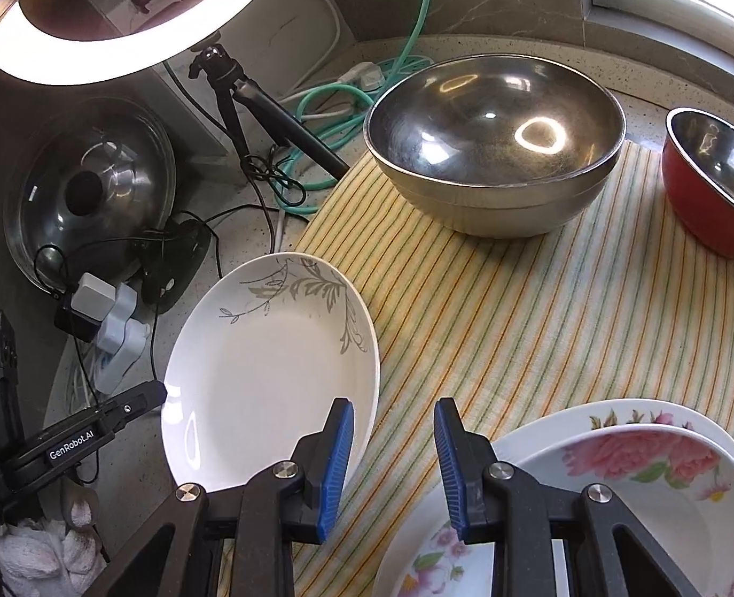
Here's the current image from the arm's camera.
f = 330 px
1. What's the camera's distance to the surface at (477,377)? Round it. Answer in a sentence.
The z-distance from the camera to the surface at (477,377) is 6 in.
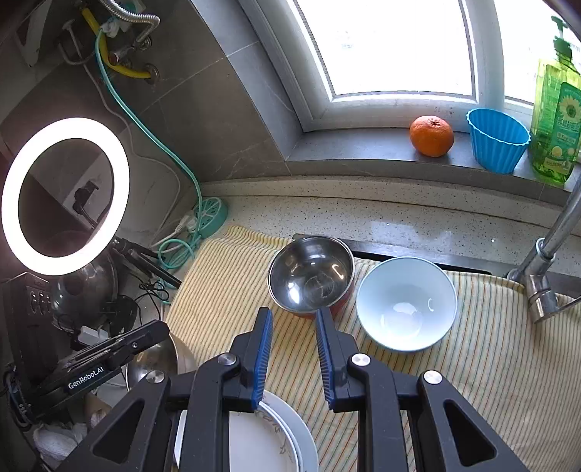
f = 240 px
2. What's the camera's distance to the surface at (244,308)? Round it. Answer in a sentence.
The z-distance from the camera to the surface at (244,308) is 14 in.
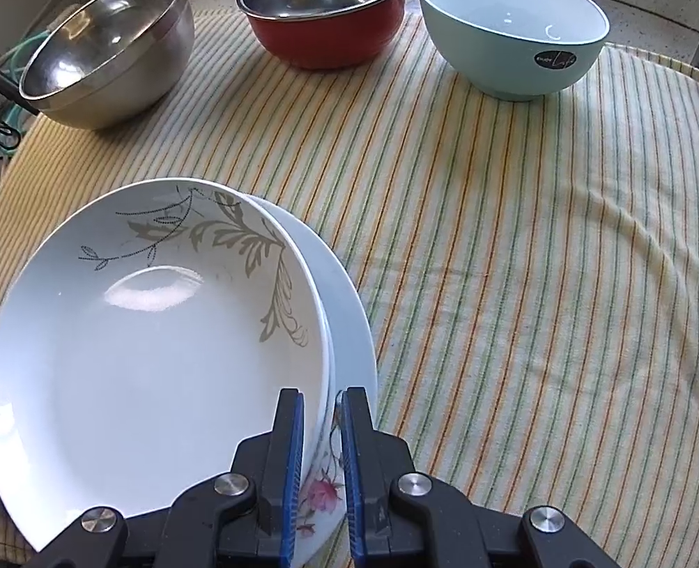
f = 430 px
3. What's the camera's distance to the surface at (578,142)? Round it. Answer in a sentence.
The z-distance from the camera to the surface at (578,142) is 8 in.
